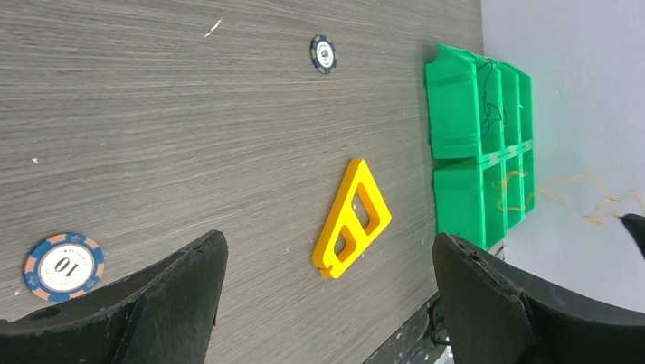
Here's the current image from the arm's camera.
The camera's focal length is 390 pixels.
is the point at <468, 68> more distant from the lens than the point at <26, 289>
[A] Yes
[B] No
-> [A] Yes
Checking: how far is the point at <229, 318> from my camera right now?
[A] 626 mm
[B] 324 mm
[C] 168 mm
-> [B] 324 mm
From this vantage point, how far off is the point at <256, 144>?
[A] 169 mm
[B] 347 mm
[C] 40 mm
[D] 82 mm
-> [B] 347 mm
How far away from the viewer does the point at <21, 181> sit?
[A] 49 mm
[B] 222 mm
[C] 104 mm
[D] 474 mm
-> [B] 222 mm
How far does the point at <298, 243> lie from the point of view of this shot?
[A] 720 mm
[B] 386 mm
-> [B] 386 mm
Where along the depth axis is the point at <612, 81>, counting from the camera?
[A] 722 mm
[B] 155 mm
[C] 334 mm
[D] 1560 mm
-> [A] 722 mm
how far is it the point at <229, 318> to the point at <26, 289>
[A] 74 mm
[B] 38 mm
[C] 144 mm
[D] 19 mm
-> [C] 144 mm
